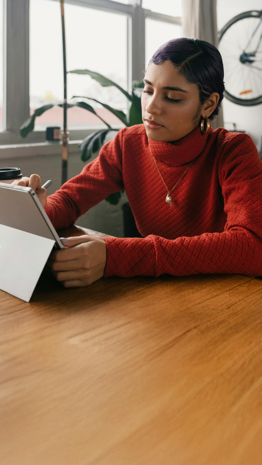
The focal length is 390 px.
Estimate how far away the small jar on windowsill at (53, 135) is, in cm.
221.1
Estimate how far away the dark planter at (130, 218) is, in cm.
227.9
